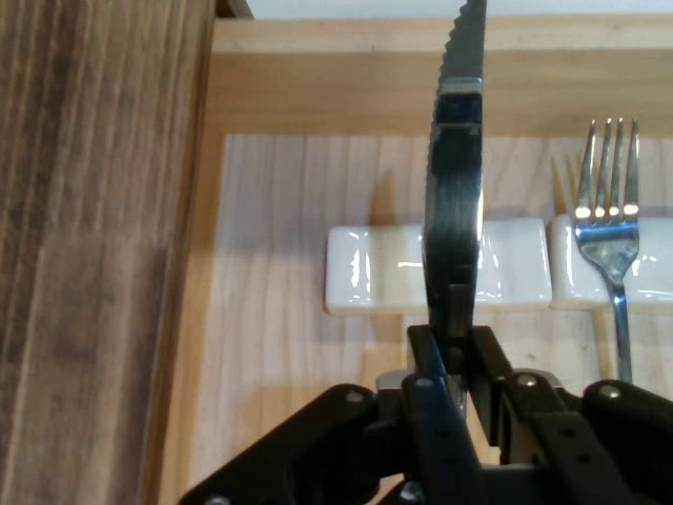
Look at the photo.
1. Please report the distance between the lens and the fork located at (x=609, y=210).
29.1 centimetres
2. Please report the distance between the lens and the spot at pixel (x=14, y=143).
24.3 centimetres
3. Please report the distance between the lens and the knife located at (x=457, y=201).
15.6 centimetres
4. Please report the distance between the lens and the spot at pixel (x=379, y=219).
32.8 centimetres
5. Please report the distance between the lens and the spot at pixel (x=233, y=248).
33.6 centimetres
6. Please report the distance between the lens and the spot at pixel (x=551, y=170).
32.1 centimetres
